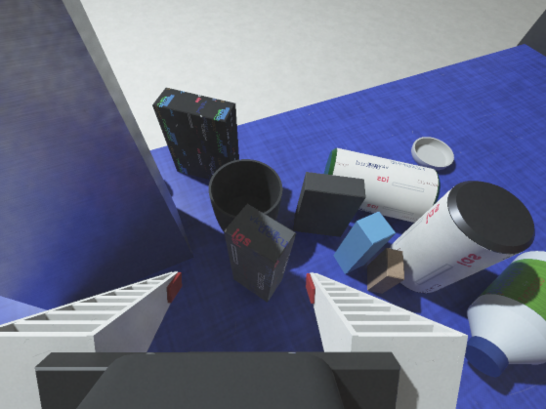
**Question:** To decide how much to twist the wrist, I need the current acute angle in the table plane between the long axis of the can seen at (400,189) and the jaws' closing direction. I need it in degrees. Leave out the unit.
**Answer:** 14

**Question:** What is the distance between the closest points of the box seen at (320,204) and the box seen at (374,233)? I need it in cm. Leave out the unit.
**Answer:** 1.6

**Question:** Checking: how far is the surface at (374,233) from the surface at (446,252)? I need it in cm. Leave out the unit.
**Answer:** 5.8

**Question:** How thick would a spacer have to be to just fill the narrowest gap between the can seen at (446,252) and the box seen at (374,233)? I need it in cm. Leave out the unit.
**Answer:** 2.7

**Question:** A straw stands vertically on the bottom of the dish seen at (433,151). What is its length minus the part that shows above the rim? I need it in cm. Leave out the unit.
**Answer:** 1.1

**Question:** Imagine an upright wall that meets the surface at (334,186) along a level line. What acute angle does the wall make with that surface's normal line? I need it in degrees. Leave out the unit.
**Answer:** 0

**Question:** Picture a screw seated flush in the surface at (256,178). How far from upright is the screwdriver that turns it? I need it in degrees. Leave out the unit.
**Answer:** 88

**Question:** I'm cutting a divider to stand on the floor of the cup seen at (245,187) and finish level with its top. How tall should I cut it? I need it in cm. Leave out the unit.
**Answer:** 6.2

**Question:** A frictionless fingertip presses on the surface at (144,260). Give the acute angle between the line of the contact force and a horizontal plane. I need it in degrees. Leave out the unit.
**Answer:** 0

